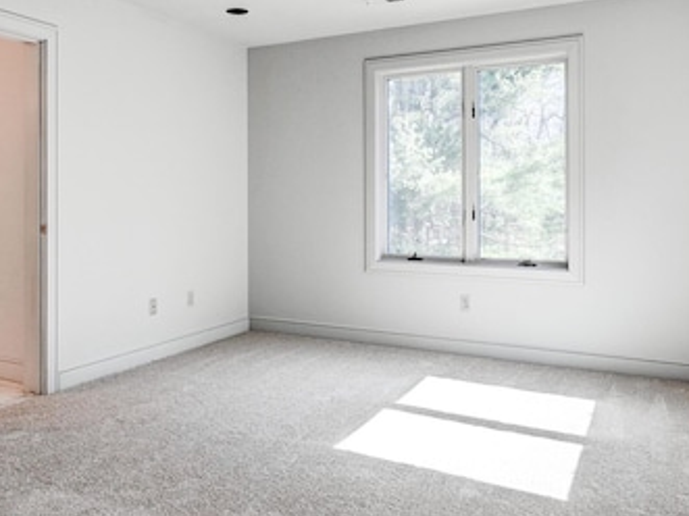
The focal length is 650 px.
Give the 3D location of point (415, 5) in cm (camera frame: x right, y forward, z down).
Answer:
(48, 441, -174)

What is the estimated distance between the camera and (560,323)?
4611mm

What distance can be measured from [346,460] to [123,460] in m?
0.98

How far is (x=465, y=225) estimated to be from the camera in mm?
4956

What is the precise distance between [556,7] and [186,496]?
386 cm

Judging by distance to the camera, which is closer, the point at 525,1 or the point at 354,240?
the point at 525,1

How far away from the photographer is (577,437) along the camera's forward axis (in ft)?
10.7

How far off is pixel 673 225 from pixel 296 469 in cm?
293

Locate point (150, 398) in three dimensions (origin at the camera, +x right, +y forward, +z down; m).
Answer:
(-1.13, 3.79, 0.81)

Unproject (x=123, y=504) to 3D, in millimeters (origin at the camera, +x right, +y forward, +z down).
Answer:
(-832, 2473, 921)

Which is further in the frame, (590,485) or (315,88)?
(315,88)

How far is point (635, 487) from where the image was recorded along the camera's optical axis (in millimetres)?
2707

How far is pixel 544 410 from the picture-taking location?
3.66 m

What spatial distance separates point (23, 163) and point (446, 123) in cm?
299

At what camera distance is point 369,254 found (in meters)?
5.20

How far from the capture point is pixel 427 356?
15.9ft

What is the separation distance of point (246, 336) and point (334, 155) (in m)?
1.69

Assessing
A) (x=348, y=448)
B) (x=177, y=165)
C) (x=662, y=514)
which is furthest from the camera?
(x=177, y=165)

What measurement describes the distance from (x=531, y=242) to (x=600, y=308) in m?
0.65

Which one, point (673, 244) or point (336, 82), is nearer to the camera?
point (673, 244)

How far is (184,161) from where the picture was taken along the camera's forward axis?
4.90 metres

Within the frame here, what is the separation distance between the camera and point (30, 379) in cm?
391

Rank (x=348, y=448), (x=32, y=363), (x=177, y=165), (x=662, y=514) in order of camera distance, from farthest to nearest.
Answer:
1. (x=177, y=165)
2. (x=32, y=363)
3. (x=348, y=448)
4. (x=662, y=514)
